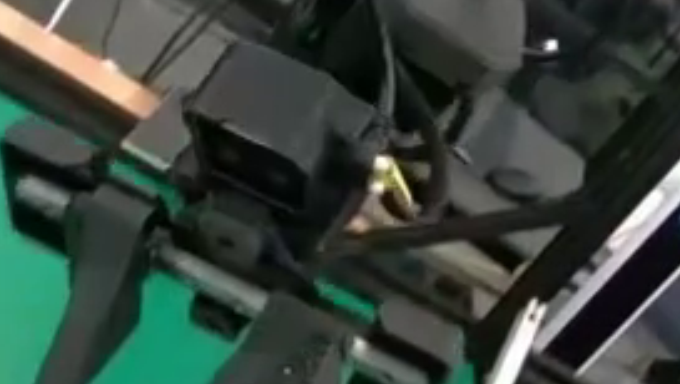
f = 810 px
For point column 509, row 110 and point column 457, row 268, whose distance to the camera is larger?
point column 509, row 110
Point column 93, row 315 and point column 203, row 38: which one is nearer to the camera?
point column 93, row 315
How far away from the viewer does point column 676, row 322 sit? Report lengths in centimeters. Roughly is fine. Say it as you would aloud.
two hundred forty-six centimetres
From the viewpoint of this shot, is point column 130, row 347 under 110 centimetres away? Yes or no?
yes
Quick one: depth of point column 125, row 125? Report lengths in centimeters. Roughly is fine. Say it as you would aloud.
eighty-eight centimetres
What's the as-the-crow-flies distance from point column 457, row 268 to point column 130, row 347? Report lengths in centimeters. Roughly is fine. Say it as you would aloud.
forty-eight centimetres
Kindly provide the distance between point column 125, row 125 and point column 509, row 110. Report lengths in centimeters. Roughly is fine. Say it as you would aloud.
eighty-seven centimetres
